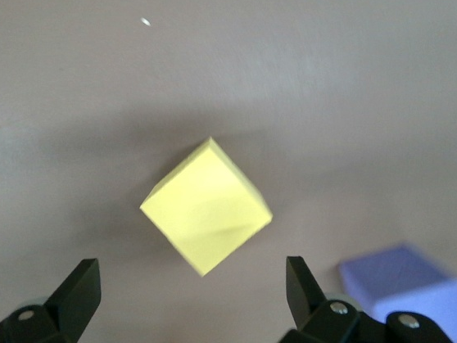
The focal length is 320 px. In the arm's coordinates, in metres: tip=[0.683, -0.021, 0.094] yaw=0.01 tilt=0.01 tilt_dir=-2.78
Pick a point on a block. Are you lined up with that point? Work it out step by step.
Block: pixel (205, 205)
Going straight down, the gripper lands at: (197, 232)
Offset right in the image ≈ 0.005 m
Offset up in the image ≈ 0.018 m
Image right, in the arm's axes = (cos(yaw), sin(yaw)) = (cos(0.01), sin(0.01)) = (1.000, 0.010)
Image up, in the arm's axes = (-sin(yaw), cos(yaw)) = (-0.010, 1.000)
Move = offset right · image right + offset up · image up = 0.005 · (1.000, 0.010) + 0.018 · (-0.010, 1.000) = (0.005, 0.018) m
New position = tip + move = (0.683, -0.021) + (0.005, 0.018) = (0.688, -0.003) m
Distance to move = √(0.005² + 0.018²) = 0.019 m
Lined up (within 0.02 m)? 0.019 < 0.02, so yes
